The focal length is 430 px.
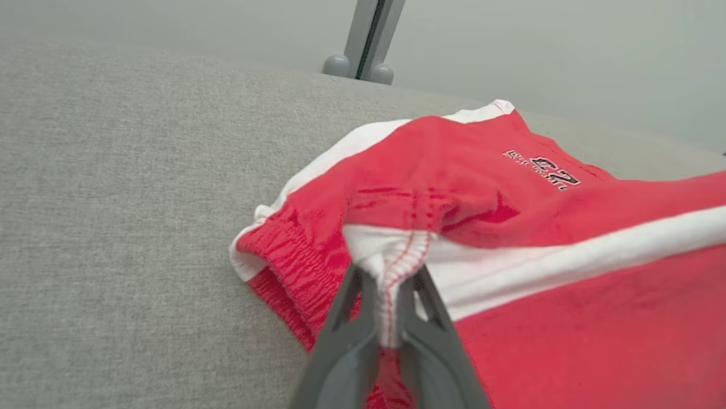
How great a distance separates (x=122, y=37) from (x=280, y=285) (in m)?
0.560

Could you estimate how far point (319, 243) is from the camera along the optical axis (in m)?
0.176

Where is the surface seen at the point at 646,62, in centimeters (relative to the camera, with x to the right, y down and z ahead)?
(54.4, -27.4, 78.1)

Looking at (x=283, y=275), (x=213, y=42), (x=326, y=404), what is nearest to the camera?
(x=326, y=404)

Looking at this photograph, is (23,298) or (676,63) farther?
(676,63)

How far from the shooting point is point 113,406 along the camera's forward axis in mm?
135

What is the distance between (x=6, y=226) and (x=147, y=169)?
0.198ft

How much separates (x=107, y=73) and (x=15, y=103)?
0.058 m

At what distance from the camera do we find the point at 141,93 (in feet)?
0.866

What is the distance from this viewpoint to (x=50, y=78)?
0.253 meters

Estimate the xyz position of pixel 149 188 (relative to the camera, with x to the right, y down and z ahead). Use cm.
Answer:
(-9.8, -0.7, 20.5)

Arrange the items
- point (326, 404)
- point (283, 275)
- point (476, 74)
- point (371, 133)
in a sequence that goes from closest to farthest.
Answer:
point (326, 404), point (283, 275), point (371, 133), point (476, 74)

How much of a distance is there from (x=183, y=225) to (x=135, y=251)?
0.023 metres

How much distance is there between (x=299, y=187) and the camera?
0.202m

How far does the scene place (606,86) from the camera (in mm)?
808

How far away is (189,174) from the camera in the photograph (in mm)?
219

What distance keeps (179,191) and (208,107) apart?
0.266 feet

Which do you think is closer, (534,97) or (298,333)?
(298,333)

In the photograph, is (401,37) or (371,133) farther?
(401,37)

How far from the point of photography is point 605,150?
411mm

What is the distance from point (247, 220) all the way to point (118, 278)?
0.190 feet

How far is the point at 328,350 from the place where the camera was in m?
0.076

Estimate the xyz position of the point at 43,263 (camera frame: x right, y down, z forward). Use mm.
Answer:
(-118, 22, 164)
